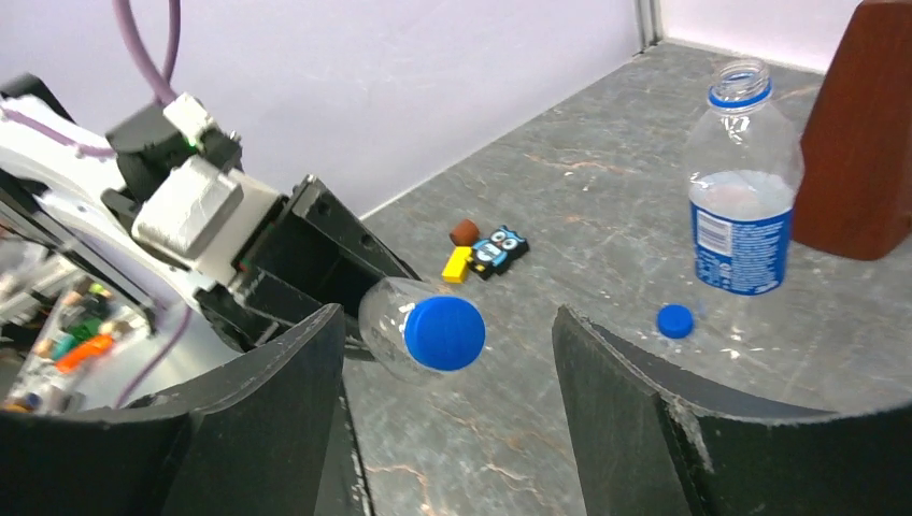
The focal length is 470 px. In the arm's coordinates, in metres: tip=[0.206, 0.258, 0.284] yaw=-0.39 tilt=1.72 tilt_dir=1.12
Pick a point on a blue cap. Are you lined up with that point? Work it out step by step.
Blue cap: pixel (444, 325)
Spot straight below the gripper: below the picture
Offset right in the picture ≈ -0.012 m
Offset up in the picture ≈ 0.018 m
Picture right, in the arm's axes = (cos(yaw), sin(yaw)) = (cos(-0.39), sin(-0.39)) = (0.925, -0.380)
Picture up, in the arm's axes = (-sin(yaw), cos(yaw)) = (0.380, 0.925)
Move = offset right × picture right + offset up × picture up = -0.012 × (0.925, -0.380) + 0.018 × (0.380, 0.925) = (-0.004, 0.021) m
New position = tip + move = (0.206, 0.258) + (-0.004, 0.021) = (0.202, 0.279) m
Length of the move = √((-0.004)² + 0.021²) = 0.021 m
Lined up (within 0.02 m)? 0.021 ≥ 0.02, so no
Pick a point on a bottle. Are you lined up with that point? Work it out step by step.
Bottle: pixel (742, 151)
Spot straight below the gripper: below the picture
Offset right in the picture ≈ 0.153 m
Offset up in the picture ≈ 0.143 m
Picture right, in the arm's axes = (cos(yaw), sin(yaw)) = (cos(-0.39), sin(-0.39)) = (0.925, -0.380)
Picture up, in the arm's axes = (-sin(yaw), cos(yaw)) = (0.380, 0.925)
Move = offset right × picture right + offset up × picture up = 0.153 × (0.925, -0.380) + 0.143 × (0.380, 0.925) = (0.196, 0.074) m
New position = tip + move = (0.206, 0.258) + (0.196, 0.074) = (0.402, 0.332) m
Length of the move = √(0.196² + 0.074²) = 0.210 m
Lined up (within 0.02 m)? 0.210 ≥ 0.02, so no
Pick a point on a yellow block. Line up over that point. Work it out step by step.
Yellow block: pixel (457, 266)
Spot straight below the gripper: below the picture
Offset right in the picture ≈ -0.092 m
Offset up in the picture ≈ 0.321 m
Picture right, in the arm's axes = (cos(yaw), sin(yaw)) = (cos(-0.39), sin(-0.39)) = (0.925, -0.380)
Picture up, in the arm's axes = (-sin(yaw), cos(yaw)) = (0.380, 0.925)
Move = offset right × picture right + offset up × picture up = -0.092 × (0.925, -0.380) + 0.321 × (0.380, 0.925) = (0.037, 0.332) m
New position = tip + move = (0.206, 0.258) + (0.037, 0.332) = (0.243, 0.590) m
Length of the move = √(0.037² + 0.332²) = 0.334 m
Lined up before the move (within 0.02 m)? 0.334 ≥ 0.02, so no
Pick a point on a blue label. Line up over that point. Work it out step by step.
Blue label: pixel (739, 246)
Spot straight below the gripper: below the picture
Offset right in the picture ≈ 0.151 m
Offset up in the picture ≈ 0.139 m
Picture right, in the arm's axes = (cos(yaw), sin(yaw)) = (cos(-0.39), sin(-0.39)) = (0.925, -0.380)
Picture up, in the arm's axes = (-sin(yaw), cos(yaw)) = (0.380, 0.925)
Move = offset right × picture right + offset up × picture up = 0.151 × (0.925, -0.380) + 0.139 × (0.380, 0.925) = (0.192, 0.071) m
New position = tip + move = (0.206, 0.258) + (0.192, 0.071) = (0.398, 0.329) m
Length of the move = √(0.192² + 0.071²) = 0.205 m
Lined up before the move (within 0.02 m)? 0.205 ≥ 0.02, so no
